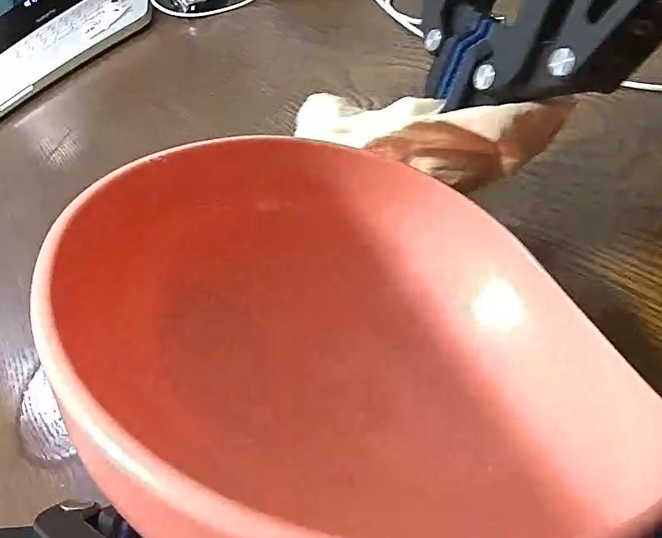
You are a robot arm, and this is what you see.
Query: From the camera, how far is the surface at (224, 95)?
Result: Depth: 411 mm.
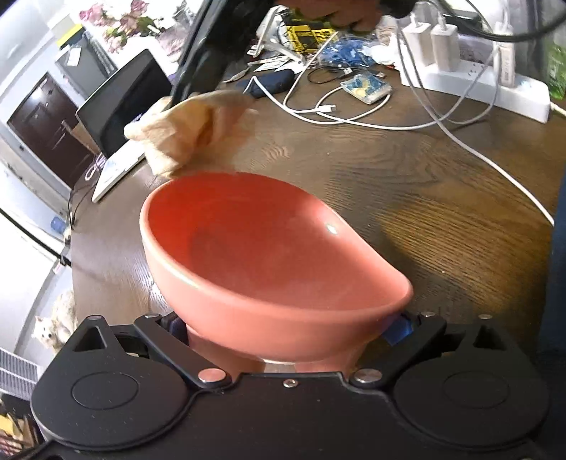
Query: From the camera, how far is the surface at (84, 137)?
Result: Depth: 1362 mm.
